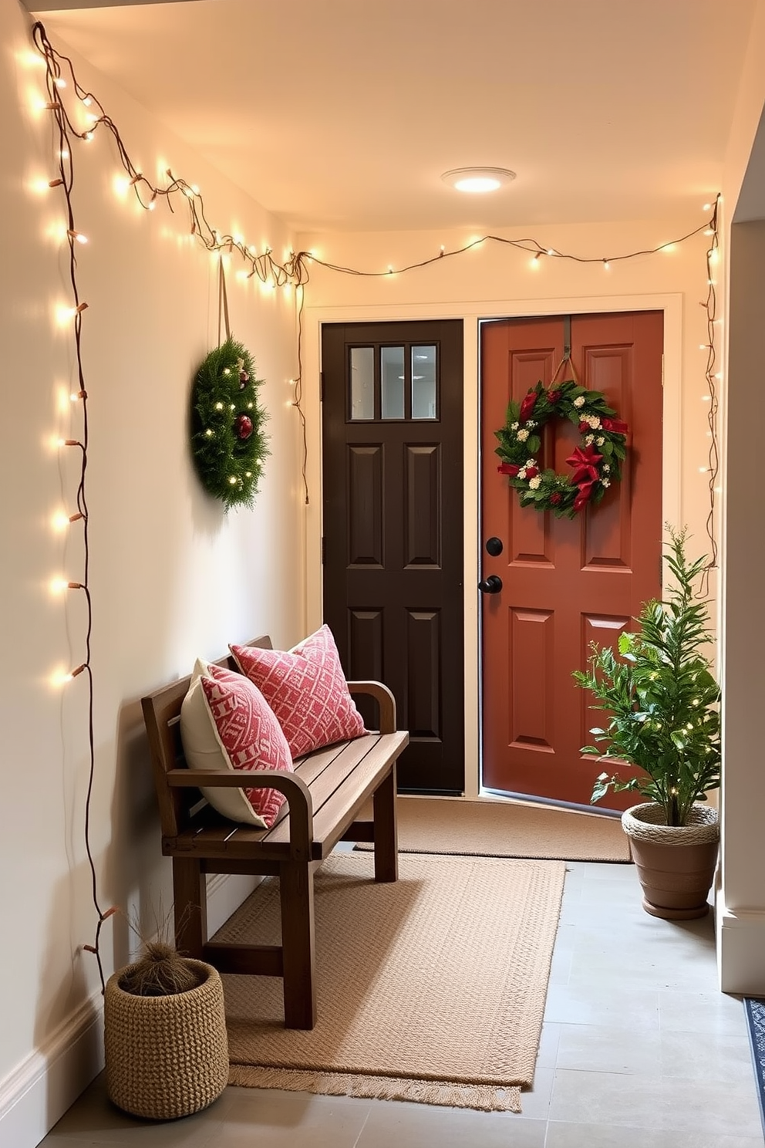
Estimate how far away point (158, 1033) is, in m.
2.49
